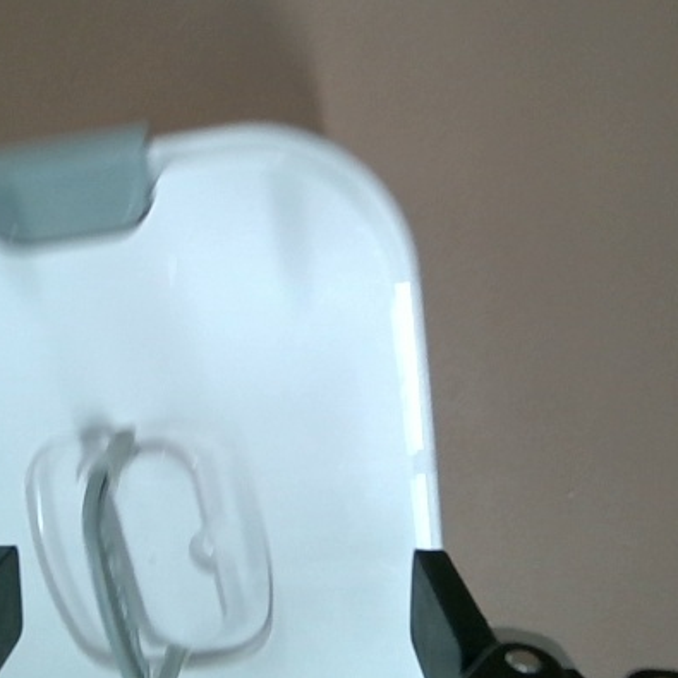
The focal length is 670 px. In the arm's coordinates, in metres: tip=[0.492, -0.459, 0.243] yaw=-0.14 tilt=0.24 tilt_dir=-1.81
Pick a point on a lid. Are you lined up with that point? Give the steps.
Lid: at (162, 393)
Going straight down, the gripper lands at: (236, 414)
Error right in the image: about -0.027 m
Error up in the image: about 0.008 m
Image right, in the arm's axes = (cos(yaw), sin(yaw)) = (cos(-0.14), sin(-0.14)) = (0.990, -0.140)
Image up, in the arm's axes = (-sin(yaw), cos(yaw)) = (0.140, 0.990)
Move = error right * image right + error up * image up = -0.027 * (0.990, -0.140) + 0.008 * (0.140, 0.990) = (-0.026, 0.012) m
Goal = tip + move = (0.492, -0.459) + (-0.026, 0.012) = (0.466, -0.447) m
Distance to move = sqrt((-0.026)^2 + 0.012^2) = 0.029 m
Lined up (within 0.02 m)? 0.029 >= 0.02, so no
